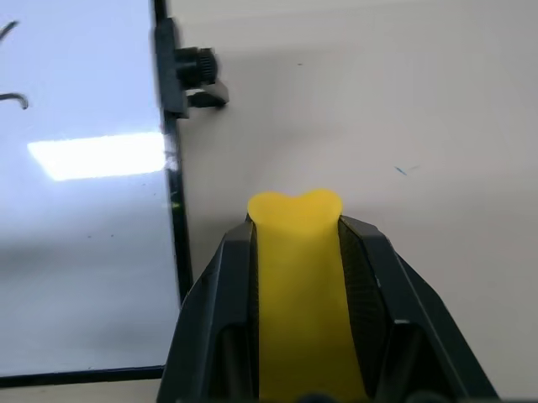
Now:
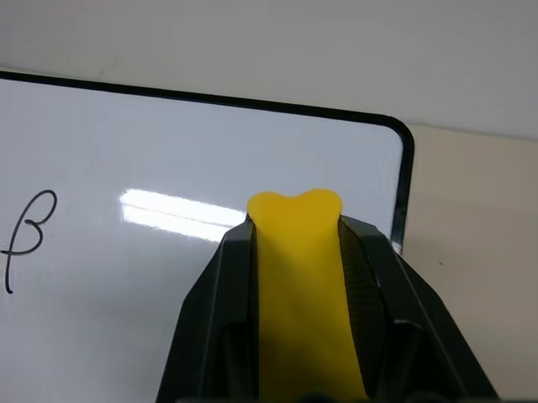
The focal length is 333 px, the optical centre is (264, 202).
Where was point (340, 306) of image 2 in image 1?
moved
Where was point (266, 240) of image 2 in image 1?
moved
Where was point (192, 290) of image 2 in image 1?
on the gripper
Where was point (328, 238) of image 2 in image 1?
moved
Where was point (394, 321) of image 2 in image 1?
on the gripper
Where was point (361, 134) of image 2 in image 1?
out of view
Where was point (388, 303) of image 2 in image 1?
on the gripper
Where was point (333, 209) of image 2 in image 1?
moved
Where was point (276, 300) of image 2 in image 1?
moved
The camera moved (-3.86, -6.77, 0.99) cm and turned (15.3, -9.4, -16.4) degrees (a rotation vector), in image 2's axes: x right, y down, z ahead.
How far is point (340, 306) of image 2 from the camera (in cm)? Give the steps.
Same point in image 1: it moved, so can't triangulate
Depth by eye: about 9.0 cm
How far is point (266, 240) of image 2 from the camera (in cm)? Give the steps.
Same point in image 1: it moved, so can't triangulate
Depth by eye: about 9.7 cm
